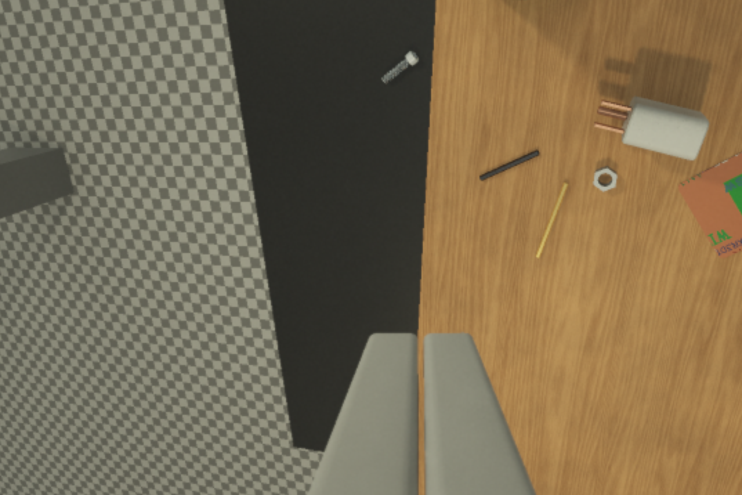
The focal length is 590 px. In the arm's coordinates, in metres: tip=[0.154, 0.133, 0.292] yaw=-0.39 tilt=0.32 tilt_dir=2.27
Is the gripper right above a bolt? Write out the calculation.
Bolt: at (401, 67)
Going straight down, the gripper lands at: (559, 99)
Gap right in the picture ≈ -0.098 m
Gap up in the picture ≈ 0.018 m
Picture right, in the arm's axes = (cos(yaw), sin(yaw)) = (cos(-0.39), sin(-0.39)) = (0.925, -0.380)
Picture up, in the arm's axes = (-sin(yaw), cos(yaw)) = (0.380, 0.925)
Move = gap right × picture right + gap up × picture up = -0.098 × (0.925, -0.380) + 0.018 × (0.380, 0.925) = (-0.084, 0.054) m
Goal = tip + move = (0.154, 0.133) + (-0.084, 0.054) = (0.070, 0.187) m
Length of the move = √((-0.084)² + 0.054²) = 0.100 m
Lined up (within 0.02 m)? 0.100 ≥ 0.02, so no
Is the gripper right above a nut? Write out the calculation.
Nut: at (605, 185)
Going straight down, the gripper lands at: (559, 99)
Gap right in the picture ≈ 0.031 m
Gap up in the picture ≈ -0.050 m
Picture right, in the arm's axes = (cos(yaw), sin(yaw)) = (cos(-0.39), sin(-0.39)) = (0.925, -0.380)
Picture up, in the arm's axes = (-sin(yaw), cos(yaw)) = (0.380, 0.925)
Move = gap right × picture right + gap up × picture up = 0.031 × (0.925, -0.380) + (-0.050) × (0.380, 0.925) = (0.010, -0.058) m
Goal = tip + move = (0.154, 0.133) + (0.010, -0.058) = (0.164, 0.075) m
Length of the move = √(0.010² + (-0.058)²) = 0.059 m
Lined up (within 0.02 m)? 0.059 ≥ 0.02, so no
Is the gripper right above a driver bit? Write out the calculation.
Driver bit: at (509, 165)
Going straight down, the gripper lands at: (559, 99)
Gap right in the picture ≈ -0.029 m
Gap up in the picture ≈ -0.041 m
Picture right, in the arm's axes = (cos(yaw), sin(yaw)) = (cos(-0.39), sin(-0.39)) = (0.925, -0.380)
Picture up, in the arm's axes = (-sin(yaw), cos(yaw)) = (0.380, 0.925)
Move = gap right × picture right + gap up × picture up = -0.029 × (0.925, -0.380) + (-0.041) × (0.380, 0.925) = (-0.042, -0.027) m
Goal = tip + move = (0.154, 0.133) + (-0.042, -0.027) = (0.112, 0.106) m
Length of the move = √((-0.042)² + (-0.027)²) = 0.050 m
Lined up (within 0.02 m)? 0.050 ≥ 0.02, so no
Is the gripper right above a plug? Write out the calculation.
Plug: at (658, 126)
Going straight down, the gripper lands at: (559, 99)
Gap right in the picture ≈ 0.054 m
Gap up in the picture ≈ -0.007 m
Picture right, in the arm's axes = (cos(yaw), sin(yaw)) = (cos(-0.39), sin(-0.39)) = (0.925, -0.380)
Picture up, in the arm's axes = (-sin(yaw), cos(yaw)) = (0.380, 0.925)
Move = gap right × picture right + gap up × picture up = 0.054 × (0.925, -0.380) + (-0.007) × (0.380, 0.925) = (0.047, -0.027) m
Goal = tip + move = (0.154, 0.133) + (0.047, -0.027) = (0.201, 0.106) m
Length of the move = √(0.047² + (-0.027)²) = 0.054 m
Lined up (within 0.02 m)? 0.054 ≥ 0.02, so no
